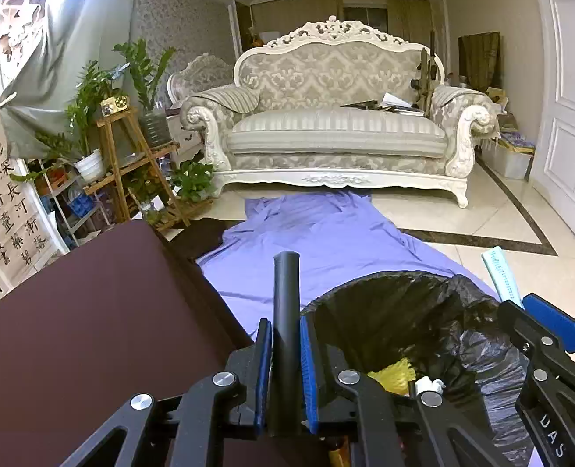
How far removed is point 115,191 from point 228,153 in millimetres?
706

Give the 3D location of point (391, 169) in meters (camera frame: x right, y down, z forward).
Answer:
(0.573, -0.366, 1.392)

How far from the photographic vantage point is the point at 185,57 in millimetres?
2751

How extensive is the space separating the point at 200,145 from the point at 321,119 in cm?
167.2

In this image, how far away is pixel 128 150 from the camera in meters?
1.171

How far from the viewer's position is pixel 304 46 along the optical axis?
1705 millimetres

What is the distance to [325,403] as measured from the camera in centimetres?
6.3

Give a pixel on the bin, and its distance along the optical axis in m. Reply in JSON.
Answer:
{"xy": [392, 311], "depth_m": 0.292}

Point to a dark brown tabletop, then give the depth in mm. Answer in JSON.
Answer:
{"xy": [84, 337], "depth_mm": 165}

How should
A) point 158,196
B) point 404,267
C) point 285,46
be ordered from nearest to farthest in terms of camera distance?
point 404,267 → point 158,196 → point 285,46

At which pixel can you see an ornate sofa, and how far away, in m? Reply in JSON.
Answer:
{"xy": [334, 114], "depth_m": 1.380}

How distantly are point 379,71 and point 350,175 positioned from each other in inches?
35.64

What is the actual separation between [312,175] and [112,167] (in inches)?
42.41

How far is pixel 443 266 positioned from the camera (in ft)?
3.299

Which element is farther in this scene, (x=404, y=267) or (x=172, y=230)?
(x=172, y=230)

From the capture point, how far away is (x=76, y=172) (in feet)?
3.451

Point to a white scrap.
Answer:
(427, 386)

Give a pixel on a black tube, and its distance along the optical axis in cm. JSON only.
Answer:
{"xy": [285, 315], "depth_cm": 11.3}

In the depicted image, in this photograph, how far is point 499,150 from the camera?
1.703 metres

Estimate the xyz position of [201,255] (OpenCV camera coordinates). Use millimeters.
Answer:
(-417, 100, 1254)

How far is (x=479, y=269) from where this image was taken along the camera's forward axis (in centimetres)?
97.1

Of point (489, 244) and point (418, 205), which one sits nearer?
point (489, 244)
